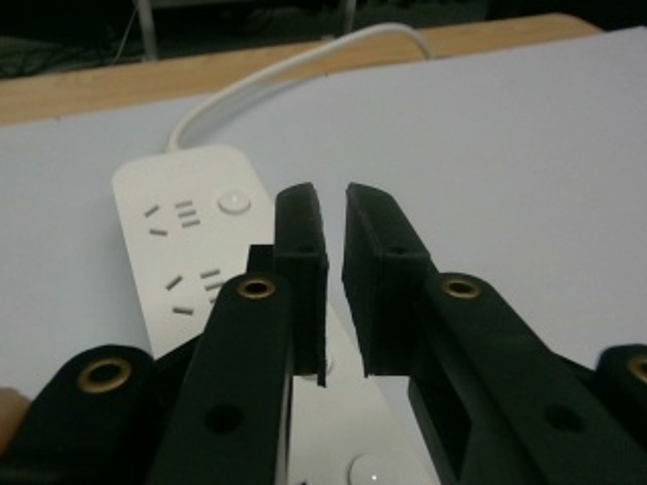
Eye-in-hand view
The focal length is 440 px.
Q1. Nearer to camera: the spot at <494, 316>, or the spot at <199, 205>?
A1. It looks like the spot at <494, 316> is nearer.

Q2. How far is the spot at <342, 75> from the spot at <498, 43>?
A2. Close to 8.9 in.

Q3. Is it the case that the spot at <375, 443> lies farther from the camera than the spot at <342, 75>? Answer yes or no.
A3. No

